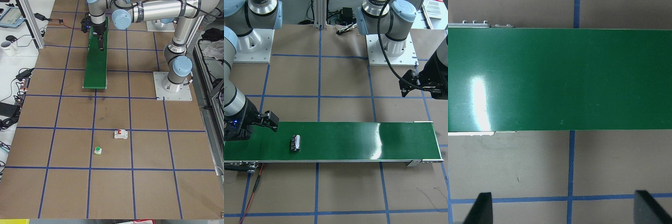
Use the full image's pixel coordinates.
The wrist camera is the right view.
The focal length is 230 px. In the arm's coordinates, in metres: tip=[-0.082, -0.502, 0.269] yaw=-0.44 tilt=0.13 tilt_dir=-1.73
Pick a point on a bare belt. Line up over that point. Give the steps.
Bare belt: pixel (571, 77)
Going straight down, the gripper lands at: (546, 121)
Error right in the picture ≈ 0.039 m
Error up in the picture ≈ 0.065 m
Picture right, in the arm's axes = (cos(yaw), sin(yaw)) = (cos(-0.44), sin(-0.44)) = (0.905, -0.426)
Picture up, in the arm's axes = (-sin(yaw), cos(yaw)) = (0.426, 0.905)
Move = error right · picture right + error up · picture up = 0.039 · (0.905, -0.426) + 0.065 · (0.426, 0.905) = (0.063, 0.042) m
Goal = tip + move = (-0.082, -0.502) + (0.063, 0.042) = (-0.019, -0.460) m
Length of the move = √(0.063² + 0.042²) = 0.076 m
Lined up before the move (within 0.02 m)? 0.076 ≥ 0.02, so no
